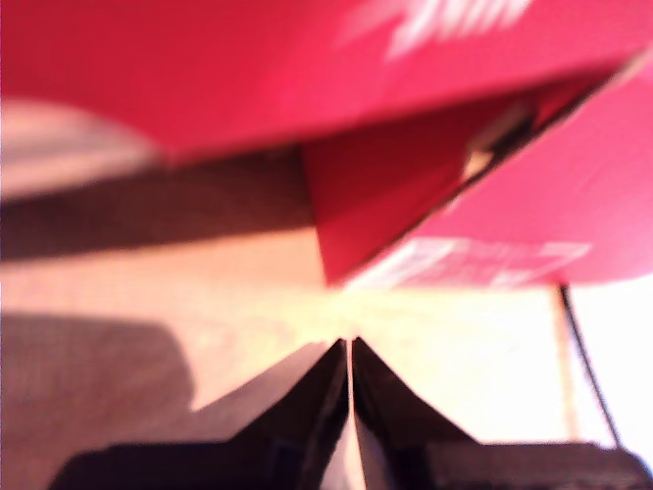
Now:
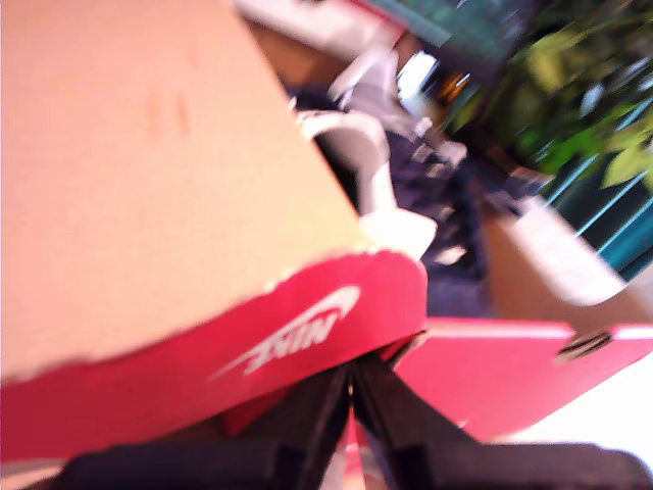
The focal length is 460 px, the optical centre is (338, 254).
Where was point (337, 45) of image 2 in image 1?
out of view
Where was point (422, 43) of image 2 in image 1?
out of view
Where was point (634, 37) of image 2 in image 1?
out of view
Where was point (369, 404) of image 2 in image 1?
on the gripper
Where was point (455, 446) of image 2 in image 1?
on the gripper
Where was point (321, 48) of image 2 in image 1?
out of view
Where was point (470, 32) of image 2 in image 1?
out of view
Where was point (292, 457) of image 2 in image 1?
on the gripper
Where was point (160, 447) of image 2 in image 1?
on the gripper
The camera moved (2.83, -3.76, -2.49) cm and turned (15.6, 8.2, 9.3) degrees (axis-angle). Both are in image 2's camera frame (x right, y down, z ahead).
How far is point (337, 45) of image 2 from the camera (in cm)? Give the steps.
Same point in image 1: out of view, so can't triangulate
Depth ≈ 40.8 cm
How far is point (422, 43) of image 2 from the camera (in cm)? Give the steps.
Same point in image 1: out of view, so can't triangulate
Depth ≈ 46.6 cm
